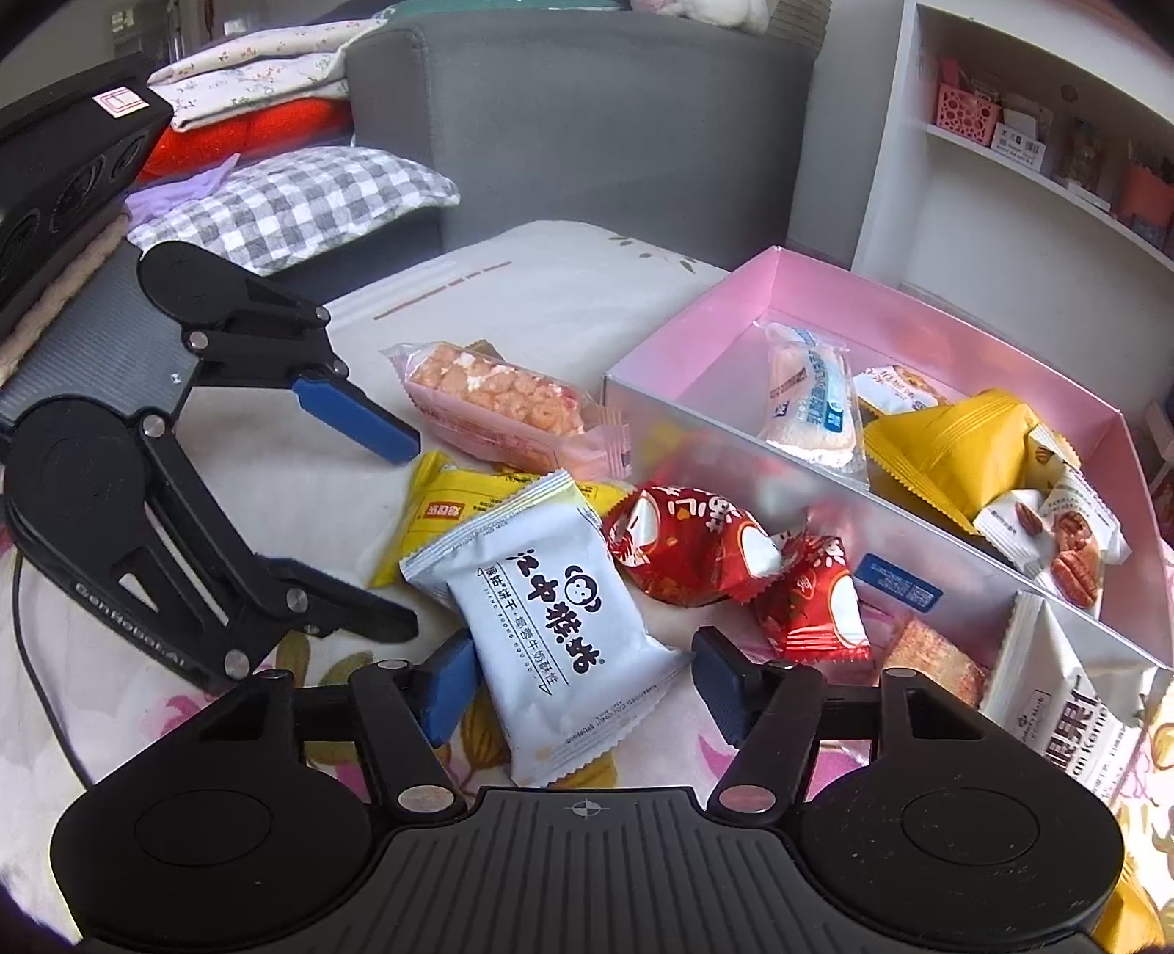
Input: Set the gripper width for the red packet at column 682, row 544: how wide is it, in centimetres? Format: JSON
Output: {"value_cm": 4.0}
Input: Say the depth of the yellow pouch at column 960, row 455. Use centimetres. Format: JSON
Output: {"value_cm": 18.4}
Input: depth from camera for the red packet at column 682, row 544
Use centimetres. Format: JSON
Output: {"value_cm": 16.8}
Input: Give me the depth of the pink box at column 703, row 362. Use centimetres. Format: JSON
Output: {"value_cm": 26.7}
